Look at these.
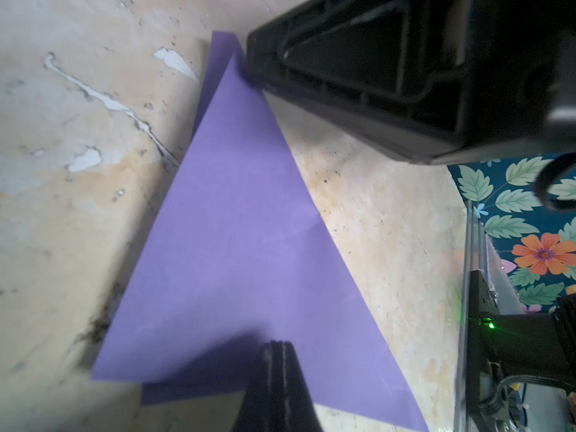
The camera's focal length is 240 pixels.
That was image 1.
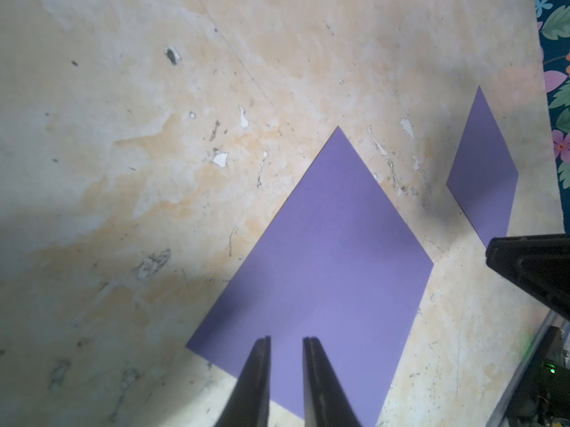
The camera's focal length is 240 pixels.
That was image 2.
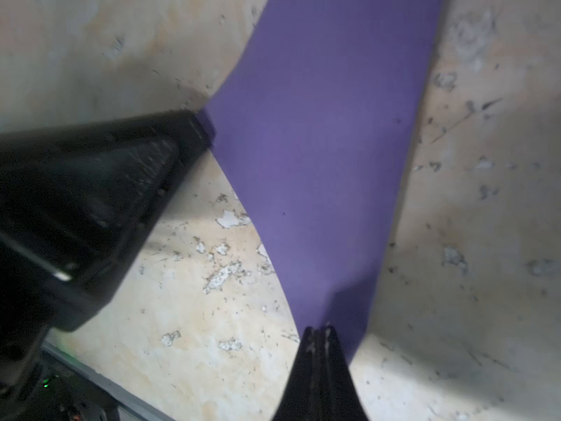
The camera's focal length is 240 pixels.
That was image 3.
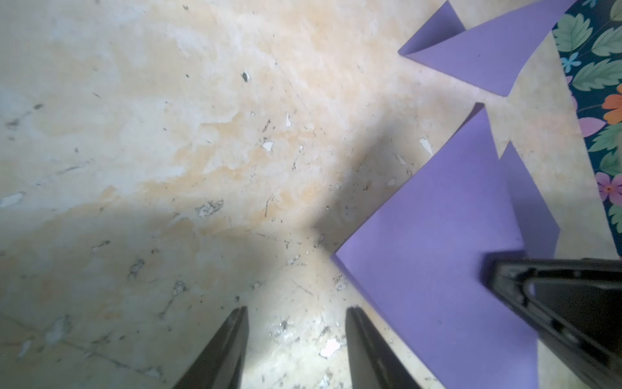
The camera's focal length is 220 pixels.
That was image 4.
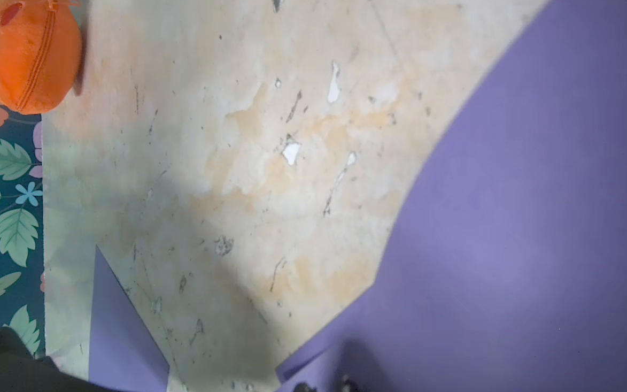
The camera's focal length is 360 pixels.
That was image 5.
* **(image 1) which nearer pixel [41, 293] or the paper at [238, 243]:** Pixel [41, 293]
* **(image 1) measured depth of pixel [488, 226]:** 50.4 centimeters
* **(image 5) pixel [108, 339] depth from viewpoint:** 23.2 centimeters
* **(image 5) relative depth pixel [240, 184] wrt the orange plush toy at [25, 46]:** -11.4 centimeters
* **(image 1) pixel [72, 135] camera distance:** 7.6 centimeters
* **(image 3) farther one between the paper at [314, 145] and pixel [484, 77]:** The paper at [314, 145]
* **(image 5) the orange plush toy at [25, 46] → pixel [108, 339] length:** 18.7 centimeters
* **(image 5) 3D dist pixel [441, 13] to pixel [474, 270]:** 4.7 centimeters
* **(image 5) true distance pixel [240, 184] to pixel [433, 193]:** 7.0 centimeters
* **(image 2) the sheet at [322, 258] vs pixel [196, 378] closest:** Pixel [196, 378]
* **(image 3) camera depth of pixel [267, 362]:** 13.7 centimeters
